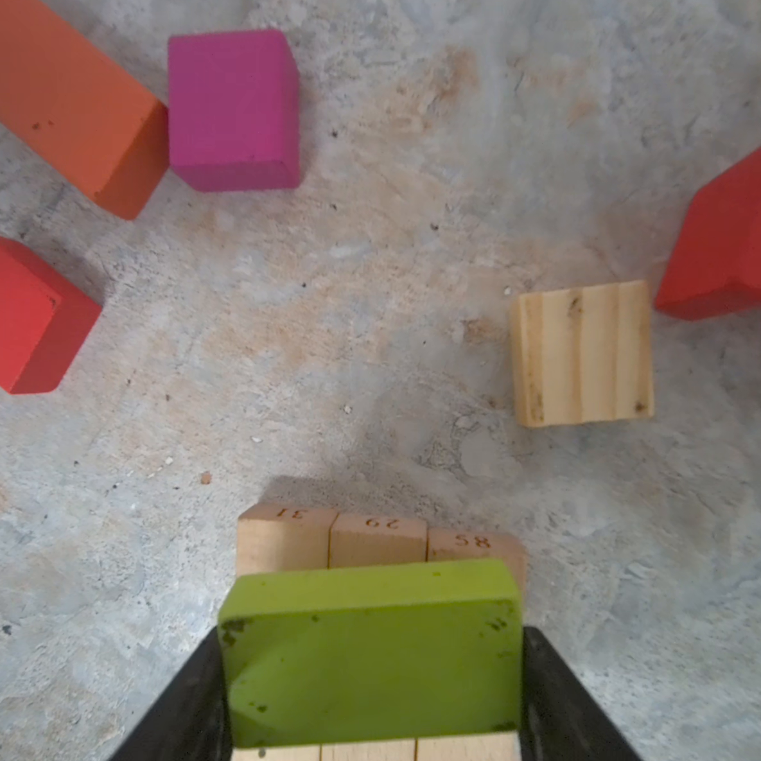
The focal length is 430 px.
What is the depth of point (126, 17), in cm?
12.2
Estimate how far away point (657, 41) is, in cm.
11.0
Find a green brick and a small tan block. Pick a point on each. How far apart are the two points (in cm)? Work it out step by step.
Green brick: at (381, 652), depth ≈ 8.7 cm
Small tan block: at (582, 350), depth ≈ 10.2 cm
Offset across the image ≈ 7.5 cm
Depth offset = 10.2 − 8.7 = 1.5 cm
Distance = √(offset across the image² + depth offset²) = √(7.5² + 1.5²) = 7.6 cm
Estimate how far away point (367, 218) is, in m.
0.12
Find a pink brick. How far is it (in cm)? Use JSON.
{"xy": [230, 72], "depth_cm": 10.5}
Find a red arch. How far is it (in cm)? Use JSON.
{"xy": [757, 229], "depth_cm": 8.2}
